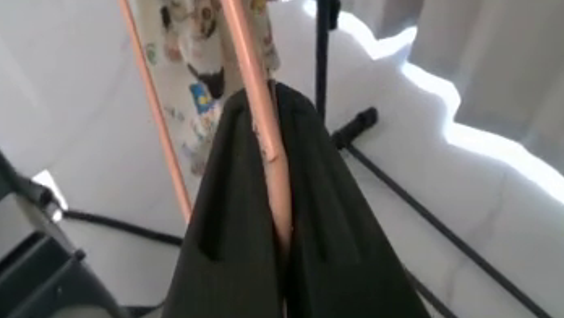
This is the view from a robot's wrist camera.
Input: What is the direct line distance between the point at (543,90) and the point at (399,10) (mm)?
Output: ~436 mm.
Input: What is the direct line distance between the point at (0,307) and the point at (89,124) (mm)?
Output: ~1089 mm.
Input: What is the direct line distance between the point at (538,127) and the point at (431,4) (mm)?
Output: ~375 mm.
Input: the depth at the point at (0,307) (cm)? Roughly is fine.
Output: ~42 cm.
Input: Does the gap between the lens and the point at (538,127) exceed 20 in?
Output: Yes.
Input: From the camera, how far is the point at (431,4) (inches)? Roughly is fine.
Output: ~51 in.
